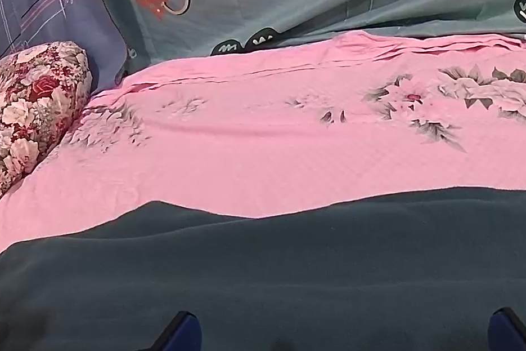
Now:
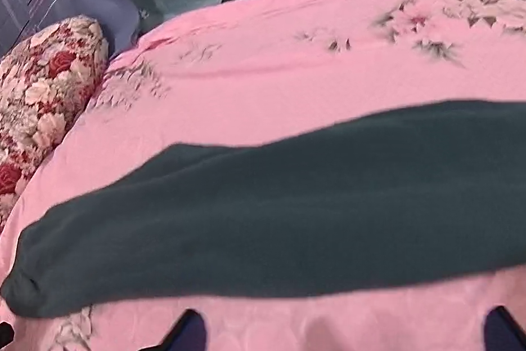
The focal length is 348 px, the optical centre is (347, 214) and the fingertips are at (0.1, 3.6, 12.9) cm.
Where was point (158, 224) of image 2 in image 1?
[131, 290]
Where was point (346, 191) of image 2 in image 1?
[348, 280]
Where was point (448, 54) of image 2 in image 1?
[445, 135]
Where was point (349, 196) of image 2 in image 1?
[350, 286]
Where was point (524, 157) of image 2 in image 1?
out of view
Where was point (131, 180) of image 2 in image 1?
[103, 233]
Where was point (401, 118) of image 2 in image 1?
[406, 203]
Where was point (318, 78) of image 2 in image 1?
[310, 149]
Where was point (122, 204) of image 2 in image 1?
[92, 258]
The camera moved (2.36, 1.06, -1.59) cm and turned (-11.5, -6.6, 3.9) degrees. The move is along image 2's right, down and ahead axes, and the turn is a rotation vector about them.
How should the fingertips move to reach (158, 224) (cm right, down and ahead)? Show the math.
Match in image 1: (131, 290)
Lens distortion: too large to triangulate
Estimated depth ≈ 23.3 cm
Right of the camera ≈ -14.2 cm
Down from the camera ≈ 0.7 cm
Offset = (right, down, depth) − fingertips = (-14.2, 0.7, 23.3) − (0.1, 3.6, 12.9) = (-14.3, -2.9, 10.4) cm
Between the fingers? no
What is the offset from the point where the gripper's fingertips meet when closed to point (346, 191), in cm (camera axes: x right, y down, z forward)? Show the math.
Match in image 1: (348, 280)
Lens distortion: small
Corrected for the turn = (348, 280) rotated by (11.5, 6.6, -3.9) degrees = (390, 208)
Parallax in x = 390 − 346 = 44 px
Pixels from centre = 390 − 347 = 43 px
Depth = (focal length × move right − pixels from centre × move ahead) ÷ parallax = (348 × 2.36 − 43 × (-1.59)) ÷ 44 = (821.28 − (-68.37)) ÷ 44 = 889.65 ÷ 44 = 20.2 cm
Right of the camera = (x − centre x) × depth ÷ focal length = (346 − 347) × 20.2 ÷ 348 = -0.1 cm
Down from the camera = (y − centre y) × depth ÷ focal length = (191 − 214) × 20.2 ÷ 348 = -1.3 cm
Offset = (right, down, depth) − fingertips = (-0.1, -1.3, 20.2) − (0.1, 3.6, 12.9) = (-0.2, -4.9, 7.3) cm
Between the fingers? no
